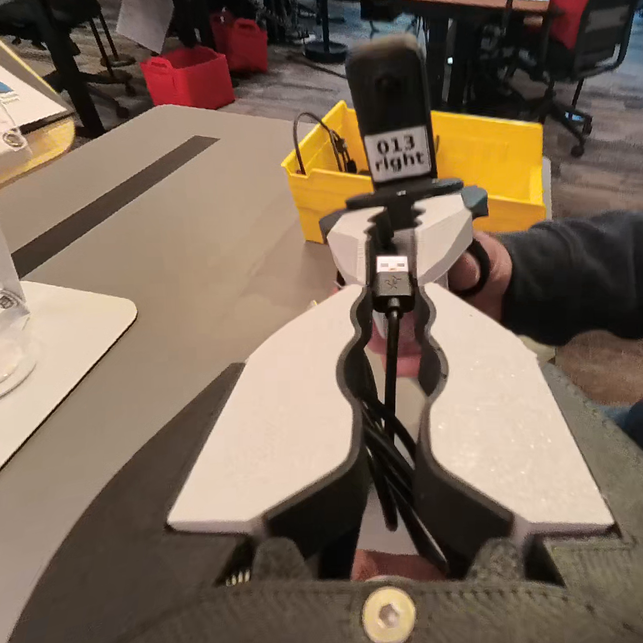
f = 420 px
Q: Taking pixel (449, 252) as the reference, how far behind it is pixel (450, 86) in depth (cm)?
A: 237.9 centimetres
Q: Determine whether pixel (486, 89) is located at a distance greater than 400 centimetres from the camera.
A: no
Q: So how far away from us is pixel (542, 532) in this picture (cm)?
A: 5.7 centimetres
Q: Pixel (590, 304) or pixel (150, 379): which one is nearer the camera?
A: pixel (590, 304)
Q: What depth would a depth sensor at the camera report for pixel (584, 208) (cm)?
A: 181.5 centimetres
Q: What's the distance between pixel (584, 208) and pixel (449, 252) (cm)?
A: 211.1 centimetres
